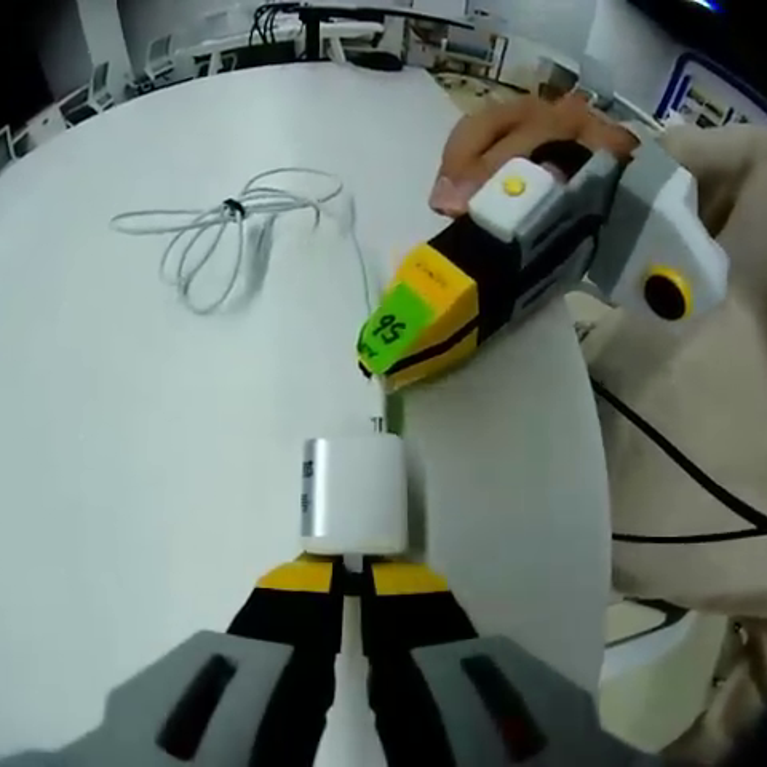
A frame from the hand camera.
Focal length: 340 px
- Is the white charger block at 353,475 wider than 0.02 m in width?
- yep
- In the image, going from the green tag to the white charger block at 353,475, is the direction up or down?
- down
